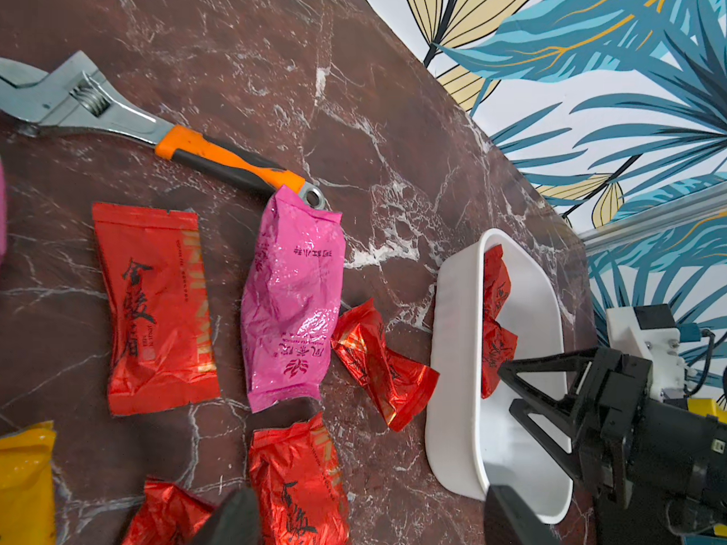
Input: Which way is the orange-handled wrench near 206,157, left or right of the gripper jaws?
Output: left
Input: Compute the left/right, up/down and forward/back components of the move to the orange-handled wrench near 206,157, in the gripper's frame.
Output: left: 10.7 cm; up: 5.0 cm; forward: 19.4 cm
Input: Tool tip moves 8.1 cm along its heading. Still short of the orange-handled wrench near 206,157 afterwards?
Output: yes
